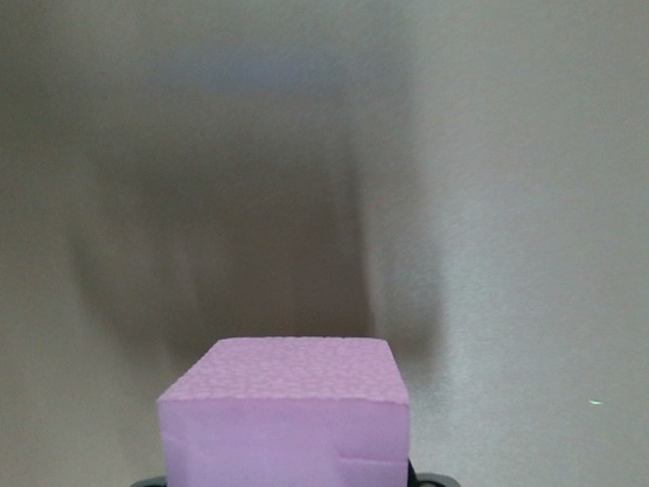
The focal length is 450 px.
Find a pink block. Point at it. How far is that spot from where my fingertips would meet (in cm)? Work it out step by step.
Where the fingertips would meet: pixel (300, 446), depth ≈ 16.4 cm
Pink block: pixel (285, 431), depth ≈ 10.5 cm
Ahead = object depth − fingertip depth = 10.5 − 16.4 = -5.9 cm
Right of the fingertips ≈ 0.0 cm
Down from the fingertips ≈ -2.5 cm
Total distance = √(ahead² + right² + down²) = √((-5.9)² + 0.0² + (-2.5)²) = 6.4 cm
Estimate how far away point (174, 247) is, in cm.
17.8
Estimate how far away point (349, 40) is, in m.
0.164
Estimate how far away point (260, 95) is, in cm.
16.8
